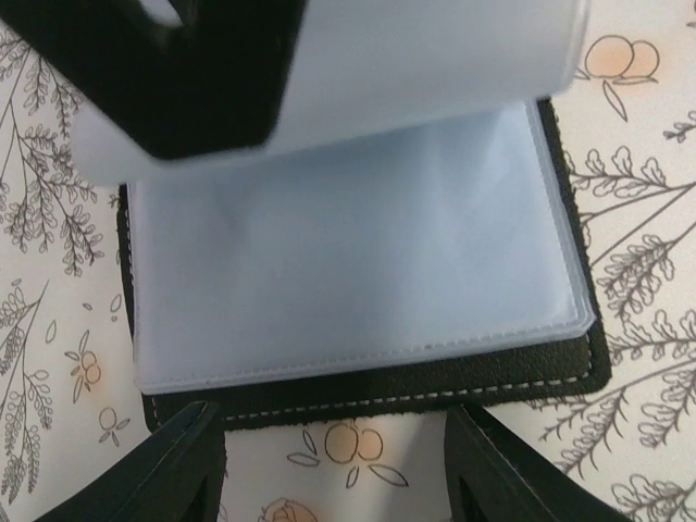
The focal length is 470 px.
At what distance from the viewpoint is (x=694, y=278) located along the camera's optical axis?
0.092 meters

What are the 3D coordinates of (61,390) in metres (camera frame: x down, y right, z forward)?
(0.036, -0.080, 0.127)

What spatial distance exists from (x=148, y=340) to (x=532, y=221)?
0.287 ft

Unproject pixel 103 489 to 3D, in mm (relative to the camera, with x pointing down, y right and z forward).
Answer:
(29, -31, 58)

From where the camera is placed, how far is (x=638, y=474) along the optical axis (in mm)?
91

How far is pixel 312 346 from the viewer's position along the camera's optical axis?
98 millimetres

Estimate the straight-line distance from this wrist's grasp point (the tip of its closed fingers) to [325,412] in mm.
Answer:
9

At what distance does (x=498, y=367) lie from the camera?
3.74 inches

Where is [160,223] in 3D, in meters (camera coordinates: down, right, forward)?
(-0.009, -0.045, 0.111)

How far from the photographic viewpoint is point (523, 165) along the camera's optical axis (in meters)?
0.093

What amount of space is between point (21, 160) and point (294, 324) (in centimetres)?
10.6

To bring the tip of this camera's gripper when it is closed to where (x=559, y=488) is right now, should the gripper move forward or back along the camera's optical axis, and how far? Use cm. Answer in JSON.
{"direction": "back", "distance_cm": 3.5}

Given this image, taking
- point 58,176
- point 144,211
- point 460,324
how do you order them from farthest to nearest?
point 58,176
point 144,211
point 460,324

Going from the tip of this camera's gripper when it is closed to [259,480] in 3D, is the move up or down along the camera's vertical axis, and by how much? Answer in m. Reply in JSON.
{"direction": "down", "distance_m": 0.017}

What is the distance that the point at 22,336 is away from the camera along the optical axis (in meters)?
0.132

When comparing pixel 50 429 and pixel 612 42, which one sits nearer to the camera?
pixel 612 42

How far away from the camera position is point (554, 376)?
0.305 ft

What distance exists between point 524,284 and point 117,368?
0.337 ft

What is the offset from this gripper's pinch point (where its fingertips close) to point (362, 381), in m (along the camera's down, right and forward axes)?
(-0.009, 0.005, 0.005)

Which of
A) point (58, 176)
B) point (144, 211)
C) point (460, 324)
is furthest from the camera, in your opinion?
point (58, 176)

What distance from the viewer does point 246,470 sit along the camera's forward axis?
111mm

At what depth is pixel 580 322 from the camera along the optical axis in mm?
88

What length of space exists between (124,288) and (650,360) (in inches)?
4.82

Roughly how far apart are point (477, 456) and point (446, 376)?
0.86 inches

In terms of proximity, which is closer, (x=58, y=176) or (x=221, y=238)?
(x=221, y=238)

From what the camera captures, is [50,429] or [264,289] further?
[50,429]
